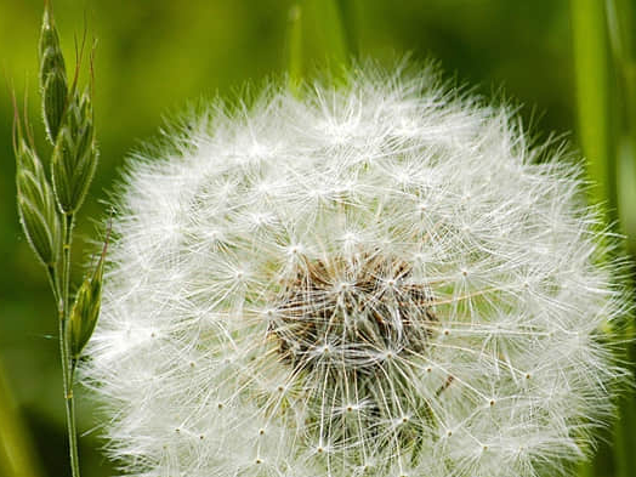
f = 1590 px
[INFO] viewer distance to the dandelion seed: 5.1 inches
[INFO] the seed head center @ (351, 313) camera range: 5.1 inches
[INFO] the point at (55, 89) observed depth: 4.1 inches
[INFO] the point at (549, 355) range from camera: 5.1 inches
[INFO] camera-to-point at (267, 416) distance: 5.1 inches
